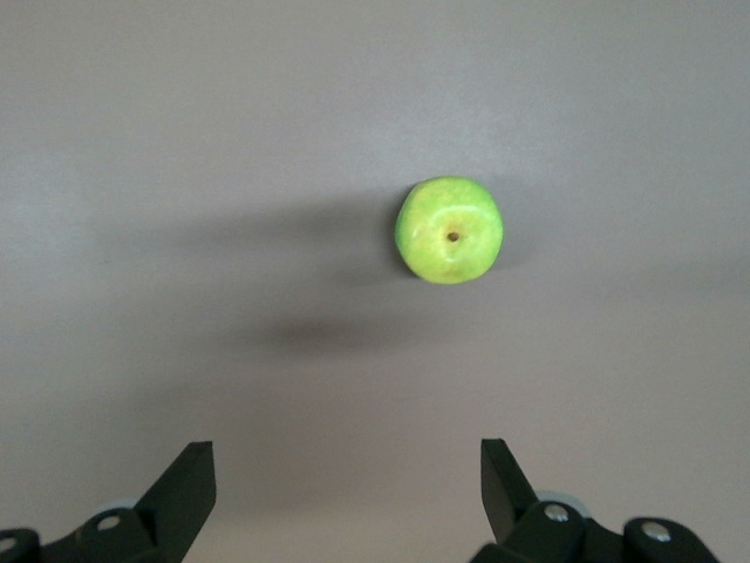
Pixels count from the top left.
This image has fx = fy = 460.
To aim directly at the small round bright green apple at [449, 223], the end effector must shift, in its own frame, up.
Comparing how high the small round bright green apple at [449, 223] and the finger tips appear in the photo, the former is higher.
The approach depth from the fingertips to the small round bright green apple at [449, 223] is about 17 centimetres.
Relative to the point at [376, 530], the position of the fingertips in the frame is higher.
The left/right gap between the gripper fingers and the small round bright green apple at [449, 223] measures 6 centimetres right.
